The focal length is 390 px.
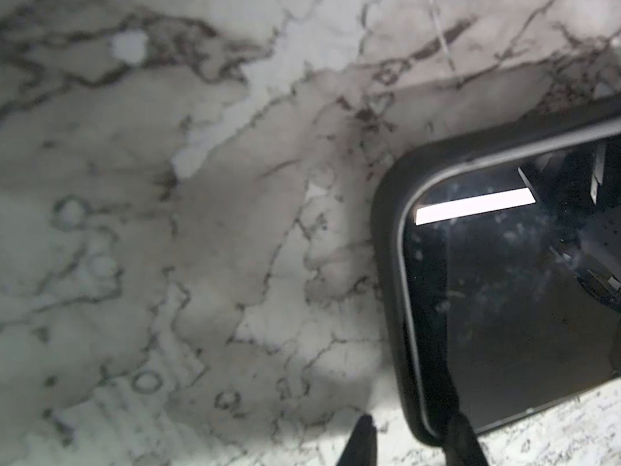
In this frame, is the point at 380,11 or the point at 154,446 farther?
the point at 154,446

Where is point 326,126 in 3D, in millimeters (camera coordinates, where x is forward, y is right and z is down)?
(70, 4, -18)

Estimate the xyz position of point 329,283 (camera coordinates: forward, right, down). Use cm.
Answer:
(8.3, 0.5, 1.0)

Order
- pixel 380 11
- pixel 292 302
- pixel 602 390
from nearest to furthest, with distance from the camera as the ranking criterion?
pixel 380 11 → pixel 292 302 → pixel 602 390

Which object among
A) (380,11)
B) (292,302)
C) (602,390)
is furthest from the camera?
(602,390)

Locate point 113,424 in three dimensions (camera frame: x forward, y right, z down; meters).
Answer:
(0.092, -0.037, 0.036)

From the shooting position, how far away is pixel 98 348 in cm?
8.4

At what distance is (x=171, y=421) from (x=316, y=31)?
0.261 feet

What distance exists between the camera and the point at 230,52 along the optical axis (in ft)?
0.21

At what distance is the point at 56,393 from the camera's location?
8.7 centimetres

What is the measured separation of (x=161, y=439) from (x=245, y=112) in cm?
6.9

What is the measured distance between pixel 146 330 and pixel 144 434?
0.03m

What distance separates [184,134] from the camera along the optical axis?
0.07 meters

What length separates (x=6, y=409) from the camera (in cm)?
8.7

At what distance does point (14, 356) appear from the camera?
0.08 metres

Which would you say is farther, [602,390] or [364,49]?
[602,390]

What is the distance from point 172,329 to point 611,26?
0.343ft

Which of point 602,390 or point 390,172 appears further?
point 602,390

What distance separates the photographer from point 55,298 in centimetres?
7.9

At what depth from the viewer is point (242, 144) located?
0.231ft

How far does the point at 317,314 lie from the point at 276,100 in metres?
0.04

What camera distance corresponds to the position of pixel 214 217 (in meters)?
0.07
